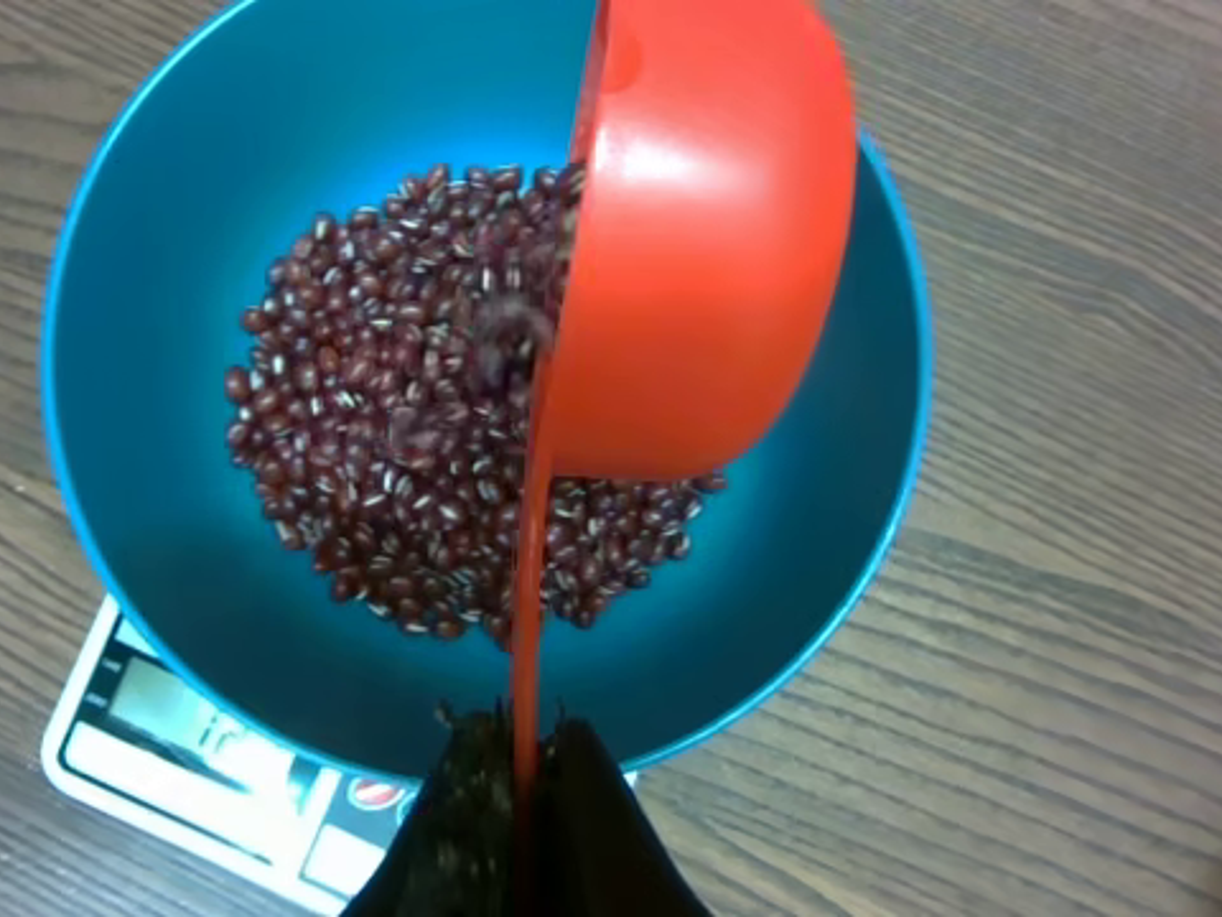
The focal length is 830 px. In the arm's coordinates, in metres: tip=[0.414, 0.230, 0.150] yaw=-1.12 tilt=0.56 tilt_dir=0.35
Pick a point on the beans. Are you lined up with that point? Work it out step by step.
Beans: at (388, 436)
Going straight down, the gripper lands at: (521, 660)
Gap right in the picture ~ -0.033 m
Gap up in the picture ~ 0.054 m
Picture right, in the arm's axes = (cos(yaw), sin(yaw)) = (cos(-1.12), sin(-1.12)) = (0.436, -0.900)
Picture up, in the arm's axes = (-sin(yaw), cos(yaw)) = (0.900, 0.436)
Move = gap right * picture right + gap up * picture up = -0.033 * (0.436, -0.900) + 0.054 * (0.900, 0.436) = (0.034, 0.053) m
Target = tip + move = (0.414, 0.230) + (0.034, 0.053) = (0.448, 0.283) m
Length of the move = sqrt(0.034**2 + 0.053**2) = 0.063 m
Lined up (within 0.02 m)? 0.063 >= 0.02, so no
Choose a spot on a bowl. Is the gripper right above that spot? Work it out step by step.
Bowl: at (146, 281)
Going straight down, the gripper lands at: (521, 660)
Gap right in the picture ~ -0.082 m
Gap up in the picture ~ 0.082 m
Picture right, in the arm's axes = (cos(yaw), sin(yaw)) = (cos(-1.12), sin(-1.12)) = (0.436, -0.900)
Picture up, in the arm's axes = (-sin(yaw), cos(yaw)) = (0.900, 0.436)
Move = gap right * picture right + gap up * picture up = -0.082 * (0.436, -0.900) + 0.082 * (0.900, 0.436) = (0.038, 0.110) m
Target = tip + move = (0.414, 0.230) + (0.038, 0.110) = (0.452, 0.340) m
Length of the move = sqrt(0.038**2 + 0.110**2) = 0.116 m
Lined up (within 0.02 m)? 0.116 >= 0.02, so no
